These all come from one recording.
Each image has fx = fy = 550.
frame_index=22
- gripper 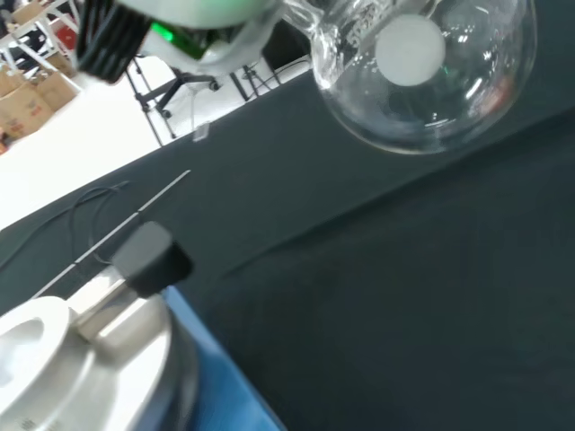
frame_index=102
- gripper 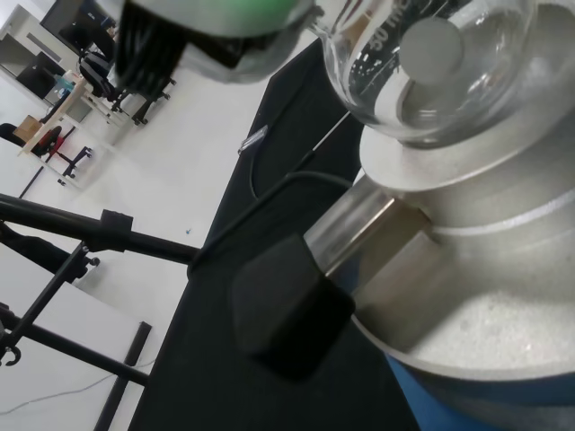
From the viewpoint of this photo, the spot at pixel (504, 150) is 11.7 centimeters away.
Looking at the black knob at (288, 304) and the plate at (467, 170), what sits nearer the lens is the plate.
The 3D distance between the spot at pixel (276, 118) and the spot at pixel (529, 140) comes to 51.6 centimeters.
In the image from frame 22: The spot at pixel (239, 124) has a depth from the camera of 67.4 centimeters.
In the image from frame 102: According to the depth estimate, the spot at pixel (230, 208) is 54.9 centimeters from the camera.
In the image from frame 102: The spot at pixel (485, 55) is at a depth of 12.2 centimeters.
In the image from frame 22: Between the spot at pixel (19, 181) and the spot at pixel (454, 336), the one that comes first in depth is the spot at pixel (454, 336).
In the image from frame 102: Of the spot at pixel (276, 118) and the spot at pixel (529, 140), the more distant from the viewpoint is the spot at pixel (276, 118).
